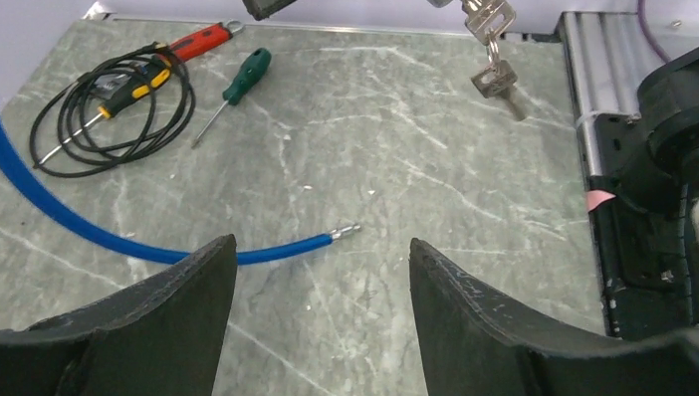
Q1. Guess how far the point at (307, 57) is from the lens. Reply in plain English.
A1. The z-distance from the camera to the point at (307, 57) is 0.567 m.

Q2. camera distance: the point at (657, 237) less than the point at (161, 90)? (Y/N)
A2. Y

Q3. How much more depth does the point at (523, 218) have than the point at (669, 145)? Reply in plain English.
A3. The distance from the camera to the point at (523, 218) exceeds that to the point at (669, 145) by 0.099 m.

